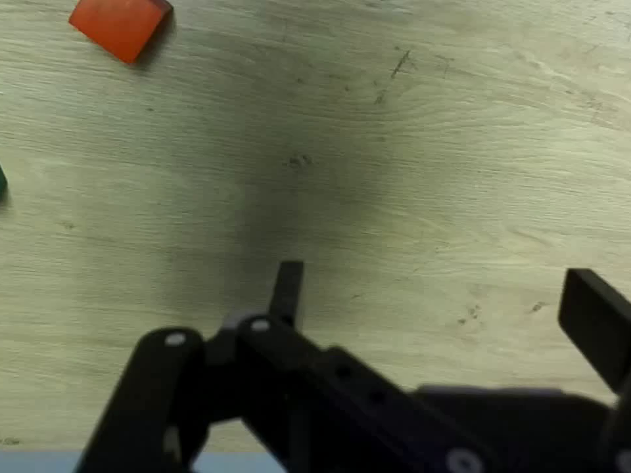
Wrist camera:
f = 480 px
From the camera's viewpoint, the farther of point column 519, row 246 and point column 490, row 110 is point column 519, row 246.
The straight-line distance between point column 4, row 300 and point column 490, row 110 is 41.3 cm.
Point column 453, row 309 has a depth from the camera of 46.0 cm.
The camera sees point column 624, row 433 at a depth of 7.3 cm.
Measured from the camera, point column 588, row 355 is 14.0 cm away.
